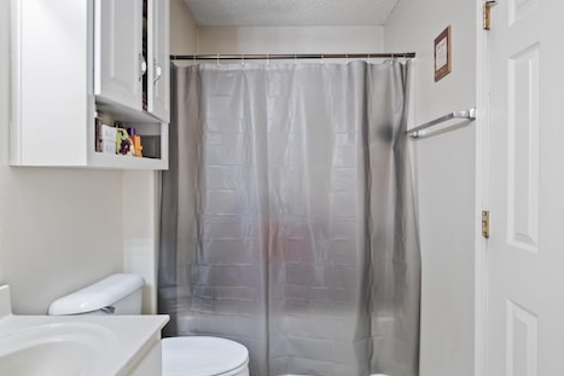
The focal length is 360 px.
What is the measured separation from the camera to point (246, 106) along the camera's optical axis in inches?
80.4

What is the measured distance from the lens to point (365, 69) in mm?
1978

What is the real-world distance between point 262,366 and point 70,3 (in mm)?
1935

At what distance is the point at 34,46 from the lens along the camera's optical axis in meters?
1.18

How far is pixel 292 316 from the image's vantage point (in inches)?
82.5

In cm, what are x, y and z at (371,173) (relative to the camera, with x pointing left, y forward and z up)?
(-51, 203, 8)

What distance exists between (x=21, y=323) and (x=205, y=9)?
2.10 metres

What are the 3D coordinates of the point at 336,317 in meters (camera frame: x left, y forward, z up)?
(-0.31, 2.06, -0.72)

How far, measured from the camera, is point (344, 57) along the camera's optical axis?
2.00 metres

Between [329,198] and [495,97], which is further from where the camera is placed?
[329,198]

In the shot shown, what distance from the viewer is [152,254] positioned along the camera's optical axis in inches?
78.7

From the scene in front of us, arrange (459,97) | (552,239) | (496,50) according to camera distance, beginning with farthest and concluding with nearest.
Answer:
(459,97), (496,50), (552,239)

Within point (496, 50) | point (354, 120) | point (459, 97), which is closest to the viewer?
point (496, 50)

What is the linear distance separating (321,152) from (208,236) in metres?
0.79

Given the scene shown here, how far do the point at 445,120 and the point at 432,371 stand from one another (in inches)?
49.0

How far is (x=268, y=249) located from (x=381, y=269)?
647 millimetres

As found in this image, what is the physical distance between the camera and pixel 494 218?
120 cm

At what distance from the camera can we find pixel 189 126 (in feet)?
6.75

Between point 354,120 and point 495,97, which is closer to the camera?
point 495,97

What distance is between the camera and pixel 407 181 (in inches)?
78.7

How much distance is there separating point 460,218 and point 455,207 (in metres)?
0.06

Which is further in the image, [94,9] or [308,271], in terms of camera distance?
[308,271]

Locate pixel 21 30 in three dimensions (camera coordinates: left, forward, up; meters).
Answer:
(0.84, 1.19, 0.51)
